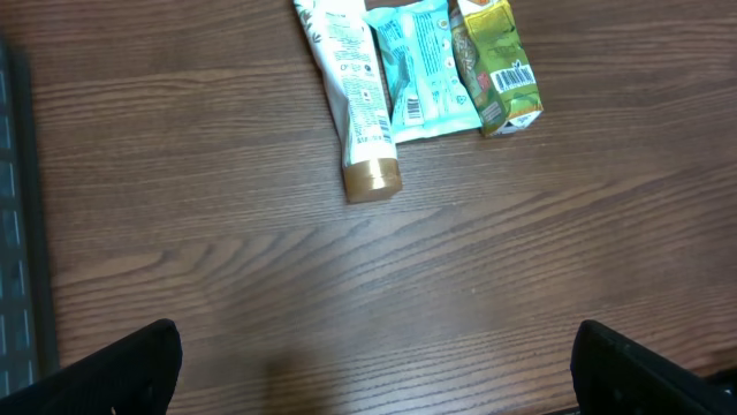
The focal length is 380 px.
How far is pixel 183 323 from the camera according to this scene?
1.054ft

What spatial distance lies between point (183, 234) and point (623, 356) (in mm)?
335

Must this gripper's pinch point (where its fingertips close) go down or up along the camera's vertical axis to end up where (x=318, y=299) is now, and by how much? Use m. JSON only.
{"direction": "down", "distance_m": 0.048}

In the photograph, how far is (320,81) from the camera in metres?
0.356

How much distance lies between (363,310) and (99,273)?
0.755ft

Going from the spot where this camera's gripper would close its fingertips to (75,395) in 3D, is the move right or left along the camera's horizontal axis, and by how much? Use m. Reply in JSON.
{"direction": "left", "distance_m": 0.050}

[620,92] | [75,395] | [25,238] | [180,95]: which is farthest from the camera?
[620,92]

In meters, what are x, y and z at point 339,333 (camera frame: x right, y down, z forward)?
(-0.028, 0.112, 0.334)

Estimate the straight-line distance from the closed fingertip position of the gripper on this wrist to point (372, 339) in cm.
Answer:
25.6

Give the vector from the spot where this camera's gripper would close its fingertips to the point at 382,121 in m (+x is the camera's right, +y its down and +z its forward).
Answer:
(0.012, -0.107, 0.222)

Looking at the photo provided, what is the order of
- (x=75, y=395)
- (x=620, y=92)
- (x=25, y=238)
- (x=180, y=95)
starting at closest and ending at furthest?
(x=75, y=395), (x=25, y=238), (x=180, y=95), (x=620, y=92)

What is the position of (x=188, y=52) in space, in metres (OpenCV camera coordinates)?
(-0.170, -0.145, 0.347)

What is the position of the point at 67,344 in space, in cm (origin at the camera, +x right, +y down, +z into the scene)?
(-25.4, 11.4, 31.0)

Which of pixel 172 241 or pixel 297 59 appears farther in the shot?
pixel 297 59

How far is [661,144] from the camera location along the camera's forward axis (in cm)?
38.7

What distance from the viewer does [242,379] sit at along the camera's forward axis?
1.055ft

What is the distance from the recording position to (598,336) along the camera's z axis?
80 millimetres

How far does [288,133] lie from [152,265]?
0.167 metres

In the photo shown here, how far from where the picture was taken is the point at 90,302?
315 mm

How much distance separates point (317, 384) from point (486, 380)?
155 mm

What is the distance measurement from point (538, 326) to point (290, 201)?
0.262m

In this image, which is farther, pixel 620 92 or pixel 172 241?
pixel 620 92

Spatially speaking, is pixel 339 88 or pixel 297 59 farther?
pixel 297 59

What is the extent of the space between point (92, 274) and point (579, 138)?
1.553 ft

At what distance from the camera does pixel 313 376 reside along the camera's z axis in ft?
1.077

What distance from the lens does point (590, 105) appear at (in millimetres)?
384

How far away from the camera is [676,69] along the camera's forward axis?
1.308 feet
